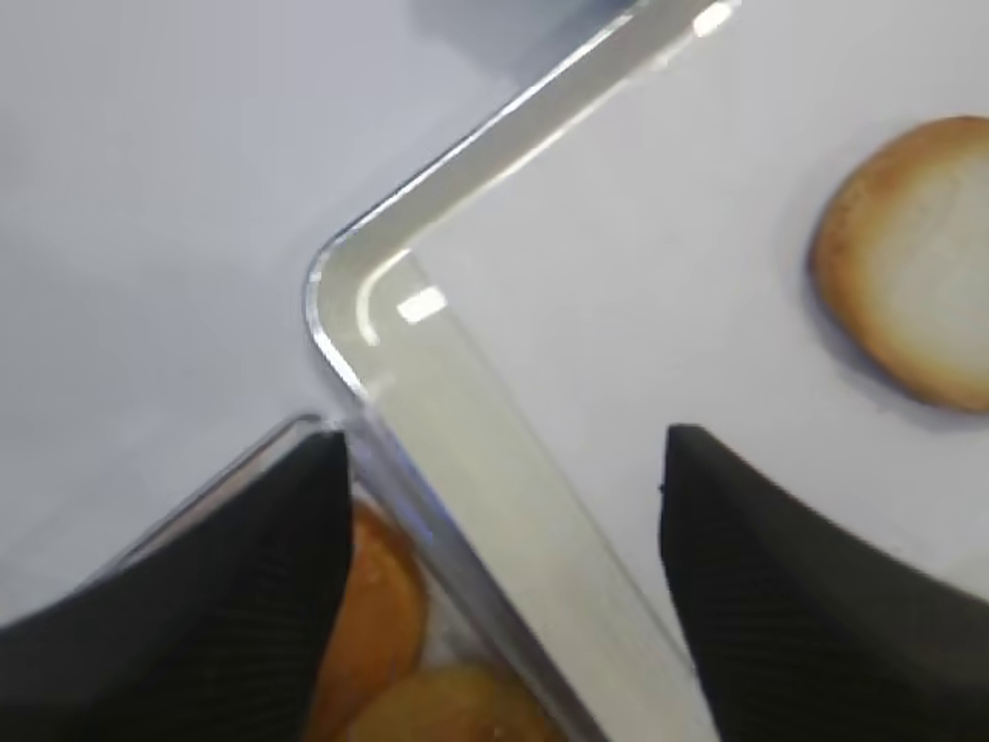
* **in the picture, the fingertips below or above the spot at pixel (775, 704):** above
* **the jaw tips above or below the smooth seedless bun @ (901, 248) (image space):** below
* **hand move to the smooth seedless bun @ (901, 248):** 0.136 m to the right, then 0.004 m up, then 0.144 m forward
